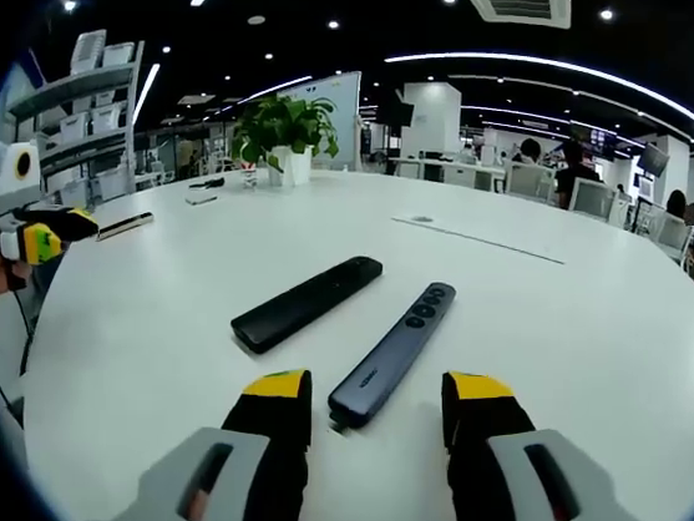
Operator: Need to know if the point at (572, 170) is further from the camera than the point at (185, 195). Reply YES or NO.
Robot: YES
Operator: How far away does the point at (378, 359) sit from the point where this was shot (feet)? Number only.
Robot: 0.5
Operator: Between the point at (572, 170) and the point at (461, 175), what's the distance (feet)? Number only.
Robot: 4.7
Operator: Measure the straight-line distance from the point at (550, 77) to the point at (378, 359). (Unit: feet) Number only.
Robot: 18.2
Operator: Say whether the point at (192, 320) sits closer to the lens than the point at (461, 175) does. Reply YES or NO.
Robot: YES
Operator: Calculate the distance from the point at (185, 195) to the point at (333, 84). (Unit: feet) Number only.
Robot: 3.9
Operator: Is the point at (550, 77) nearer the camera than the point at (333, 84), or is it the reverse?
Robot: point at (333, 84)
